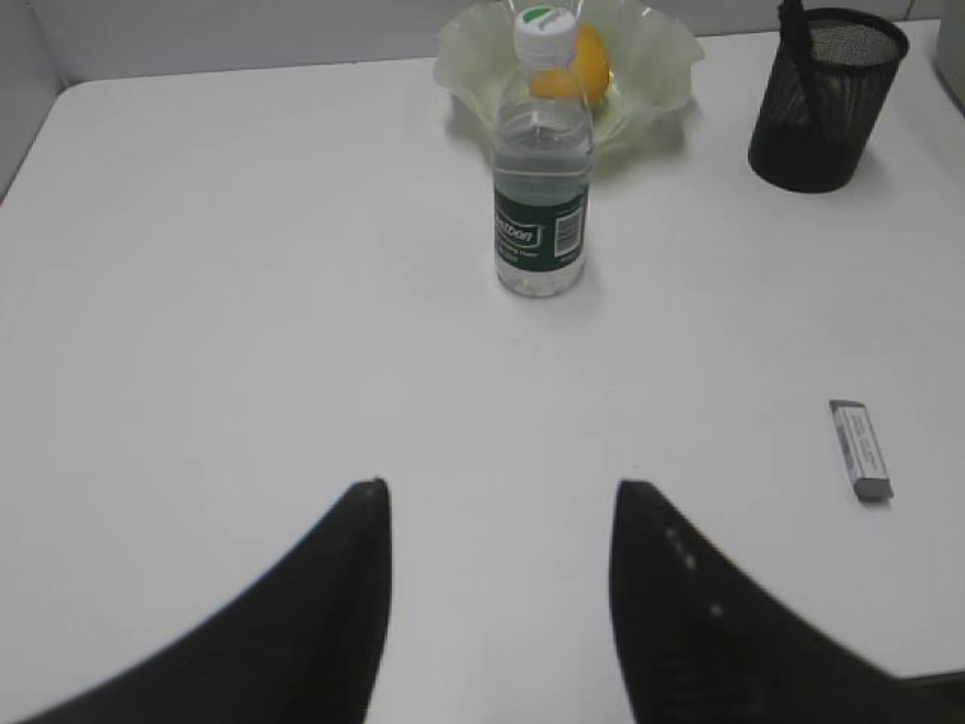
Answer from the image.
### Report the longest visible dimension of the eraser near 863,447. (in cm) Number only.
5.8

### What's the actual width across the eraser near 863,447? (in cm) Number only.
1.9

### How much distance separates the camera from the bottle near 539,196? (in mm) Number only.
421

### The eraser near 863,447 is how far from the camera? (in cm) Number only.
39.3

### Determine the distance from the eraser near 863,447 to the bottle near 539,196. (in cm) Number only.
21.9

